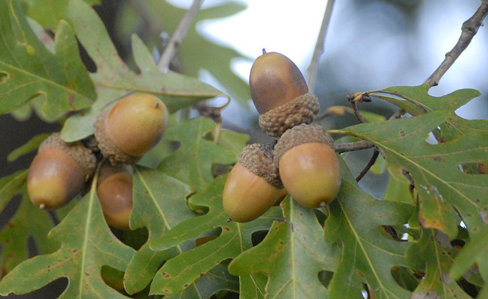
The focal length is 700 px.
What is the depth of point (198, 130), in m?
0.265
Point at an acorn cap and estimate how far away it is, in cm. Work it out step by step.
Position in the image: (290, 115)
Edges: (261, 128), (318, 102)
Size in pixels = √((318 − 261)² + (128 − 102)²) = 63 px
Real size ≈ 1.8 cm
Distance from the camera = focal length × real size / size in pixels = 700 × 1.8 / 63 = 20.0 cm
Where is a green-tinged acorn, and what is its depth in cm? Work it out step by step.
Position in the image: (308, 164)
Edges: (297, 126), (320, 205)
Size in pixels = √((320 − 297)² + (205 − 126)²) = 82 px
Real size ≈ 2.2 cm
Distance from the camera = focal length × real size / size in pixels = 700 × 2.2 / 82 = 18.8 cm
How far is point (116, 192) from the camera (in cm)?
23.6
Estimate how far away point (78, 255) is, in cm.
22.2
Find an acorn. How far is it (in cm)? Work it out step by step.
Position in the image: (280, 93)
Edges: (262, 49), (293, 125)
Size in pixels = √((293 − 262)² + (125 − 49)²) = 82 px
Real size ≈ 2.4 cm
Distance from the camera = focal length × real size / size in pixels = 700 × 2.4 / 82 = 20.5 cm
